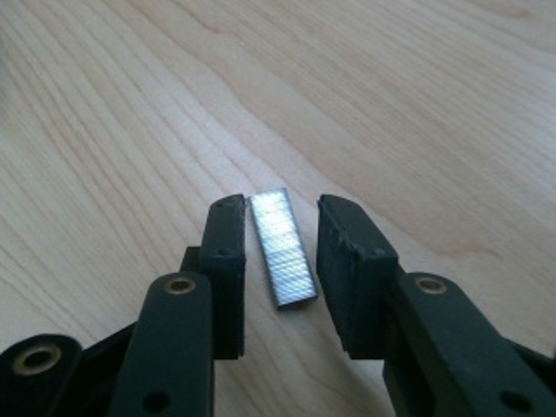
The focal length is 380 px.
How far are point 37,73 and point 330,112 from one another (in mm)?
126

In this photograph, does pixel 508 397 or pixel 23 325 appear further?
pixel 23 325

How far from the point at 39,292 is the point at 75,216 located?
0.027 m

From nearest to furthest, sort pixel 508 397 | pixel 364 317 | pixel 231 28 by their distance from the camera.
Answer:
1. pixel 508 397
2. pixel 364 317
3. pixel 231 28

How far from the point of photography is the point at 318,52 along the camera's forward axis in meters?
0.155

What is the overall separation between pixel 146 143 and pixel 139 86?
0.029m

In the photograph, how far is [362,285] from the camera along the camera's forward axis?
75mm

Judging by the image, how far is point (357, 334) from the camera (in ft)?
0.253

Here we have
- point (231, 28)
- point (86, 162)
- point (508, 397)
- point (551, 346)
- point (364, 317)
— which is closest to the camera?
point (508, 397)

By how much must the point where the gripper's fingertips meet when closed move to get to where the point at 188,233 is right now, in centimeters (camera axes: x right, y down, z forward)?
(-3.1, 0.0, 1.0)

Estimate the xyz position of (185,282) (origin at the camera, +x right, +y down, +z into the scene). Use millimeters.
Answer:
(-18, 14, 70)

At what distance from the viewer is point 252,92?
14.7cm

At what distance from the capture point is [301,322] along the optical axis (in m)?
0.111

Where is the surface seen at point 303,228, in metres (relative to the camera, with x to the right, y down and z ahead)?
(0.007, 0.006, 0.110)

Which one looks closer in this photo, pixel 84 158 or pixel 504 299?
pixel 504 299

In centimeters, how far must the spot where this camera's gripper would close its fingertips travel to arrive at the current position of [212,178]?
3.6

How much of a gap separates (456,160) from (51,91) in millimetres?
160

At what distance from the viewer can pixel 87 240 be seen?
4.80 inches

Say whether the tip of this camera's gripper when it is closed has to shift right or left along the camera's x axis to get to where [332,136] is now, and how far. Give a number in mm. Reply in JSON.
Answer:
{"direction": "right", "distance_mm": 18}

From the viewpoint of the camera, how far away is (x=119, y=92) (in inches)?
5.87

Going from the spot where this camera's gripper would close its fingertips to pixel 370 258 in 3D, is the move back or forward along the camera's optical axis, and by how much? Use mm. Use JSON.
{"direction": "back", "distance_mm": 39}

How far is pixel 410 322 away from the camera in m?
0.065

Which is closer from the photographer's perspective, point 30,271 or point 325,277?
point 325,277

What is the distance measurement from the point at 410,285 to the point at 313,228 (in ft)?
0.137

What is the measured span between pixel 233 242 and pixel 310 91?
0.089 meters

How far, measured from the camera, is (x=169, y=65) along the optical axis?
154mm

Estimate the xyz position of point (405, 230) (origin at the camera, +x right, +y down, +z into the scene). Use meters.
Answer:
(0.040, 0.007, 0.123)
